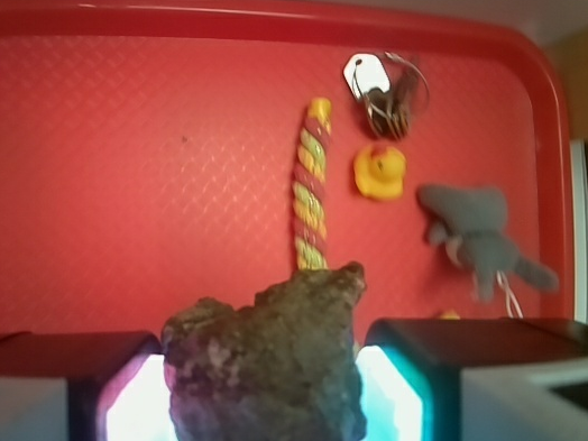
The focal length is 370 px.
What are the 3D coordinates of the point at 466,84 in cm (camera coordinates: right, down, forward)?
(12.1, -9.5, 26.6)

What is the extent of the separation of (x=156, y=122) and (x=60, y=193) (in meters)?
0.067

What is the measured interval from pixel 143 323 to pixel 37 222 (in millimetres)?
81

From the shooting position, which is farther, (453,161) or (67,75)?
(453,161)

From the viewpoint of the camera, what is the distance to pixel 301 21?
0.220m

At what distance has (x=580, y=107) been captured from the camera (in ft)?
0.890

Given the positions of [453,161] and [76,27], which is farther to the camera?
[453,161]

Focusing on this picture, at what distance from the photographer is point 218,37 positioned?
0.214 metres

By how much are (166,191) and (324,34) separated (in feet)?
0.449

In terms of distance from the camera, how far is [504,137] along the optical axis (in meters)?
0.276

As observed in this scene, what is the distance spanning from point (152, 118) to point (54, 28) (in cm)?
7.3

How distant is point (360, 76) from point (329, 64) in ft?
0.070

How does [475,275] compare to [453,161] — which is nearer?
[475,275]

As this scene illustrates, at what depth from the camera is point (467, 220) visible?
237 mm

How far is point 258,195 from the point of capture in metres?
0.222

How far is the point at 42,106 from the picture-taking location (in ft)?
0.609

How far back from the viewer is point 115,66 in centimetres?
19.7

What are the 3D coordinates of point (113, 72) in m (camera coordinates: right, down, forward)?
(-0.101, -0.084, 0.197)

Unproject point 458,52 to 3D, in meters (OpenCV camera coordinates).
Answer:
(0.115, -0.117, 0.262)

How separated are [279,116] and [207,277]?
0.350 feet

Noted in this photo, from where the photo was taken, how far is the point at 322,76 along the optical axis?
0.234 meters
